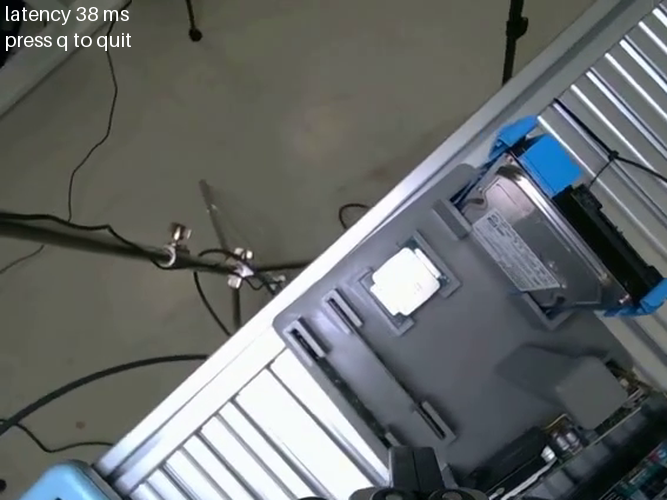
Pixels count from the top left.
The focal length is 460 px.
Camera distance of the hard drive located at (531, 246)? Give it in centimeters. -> 27
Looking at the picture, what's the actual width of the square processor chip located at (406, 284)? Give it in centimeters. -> 5
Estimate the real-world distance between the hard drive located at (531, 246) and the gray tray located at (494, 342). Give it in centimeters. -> 12
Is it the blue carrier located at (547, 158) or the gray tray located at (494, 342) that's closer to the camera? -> blue carrier
